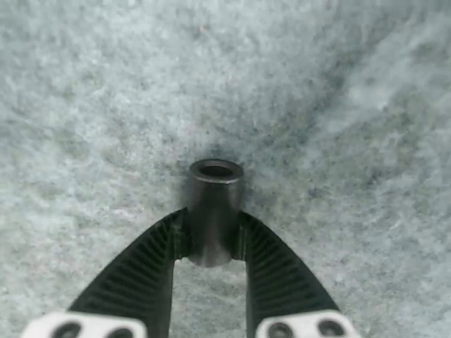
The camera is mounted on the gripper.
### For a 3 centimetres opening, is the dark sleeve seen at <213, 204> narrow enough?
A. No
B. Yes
B

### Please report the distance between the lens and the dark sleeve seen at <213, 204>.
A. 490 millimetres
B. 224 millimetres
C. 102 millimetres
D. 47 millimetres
C

